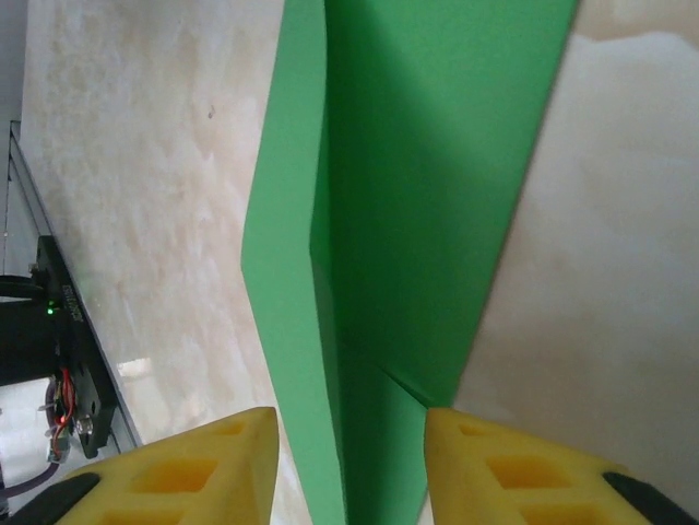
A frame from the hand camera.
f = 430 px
- From the camera's viewpoint, is the green paper at pixel [415, 186] closer in than pixel [164, 153]?
A) Yes
B) No
- A) Yes
- Say which is more distant from the camera: pixel [658, 289] or pixel [22, 302].
A) pixel [658, 289]
B) pixel [22, 302]
- B) pixel [22, 302]
- Less than 10 cm between the lens and pixel [224, 424]?
A) Yes
B) No
- A) Yes
- please estimate depth for pixel [426, 375]
A) 74.4 cm
B) 10.9 cm
C) 39.3 cm
D) 20.7 cm
- B) 10.9 cm
- Let me know the depth of pixel [122, 200].
A) 48.4 cm
B) 25.5 cm
- B) 25.5 cm
